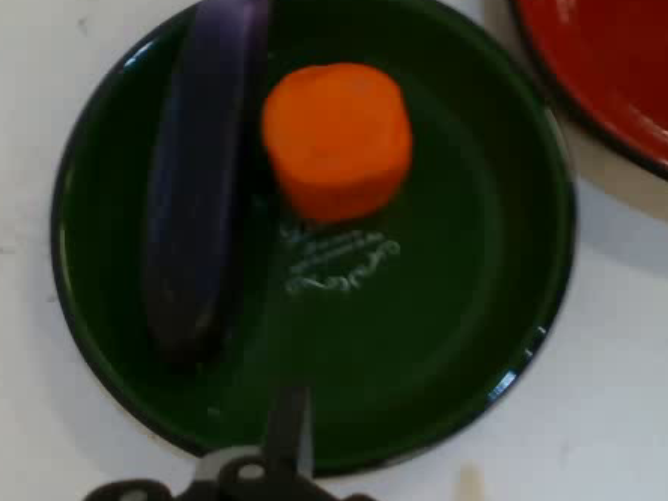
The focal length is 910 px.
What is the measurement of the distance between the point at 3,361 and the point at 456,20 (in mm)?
251

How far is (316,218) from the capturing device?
0.396m

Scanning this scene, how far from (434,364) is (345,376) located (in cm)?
3.8

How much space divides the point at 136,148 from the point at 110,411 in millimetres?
119

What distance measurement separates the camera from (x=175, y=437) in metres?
0.374

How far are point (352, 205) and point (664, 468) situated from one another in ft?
0.542

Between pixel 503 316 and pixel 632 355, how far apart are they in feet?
0.186

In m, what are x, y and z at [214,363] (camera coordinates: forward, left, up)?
(0.386, 0.051, -0.048)

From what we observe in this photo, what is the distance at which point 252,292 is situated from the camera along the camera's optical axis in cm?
40.4

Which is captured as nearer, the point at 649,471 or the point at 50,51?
the point at 649,471

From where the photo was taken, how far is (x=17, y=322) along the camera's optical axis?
16.16 inches

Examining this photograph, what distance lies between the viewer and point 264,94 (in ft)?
1.396

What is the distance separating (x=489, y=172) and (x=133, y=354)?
0.175m

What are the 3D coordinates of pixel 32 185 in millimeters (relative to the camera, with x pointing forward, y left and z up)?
(430, 141, 30)

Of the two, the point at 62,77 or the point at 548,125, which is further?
the point at 62,77

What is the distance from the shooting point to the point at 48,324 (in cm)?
40.9

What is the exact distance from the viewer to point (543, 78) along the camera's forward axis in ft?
1.323

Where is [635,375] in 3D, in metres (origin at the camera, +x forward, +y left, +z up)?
(0.381, -0.126, -0.052)

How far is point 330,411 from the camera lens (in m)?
0.383

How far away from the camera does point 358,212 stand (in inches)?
15.67

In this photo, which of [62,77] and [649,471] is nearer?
[649,471]
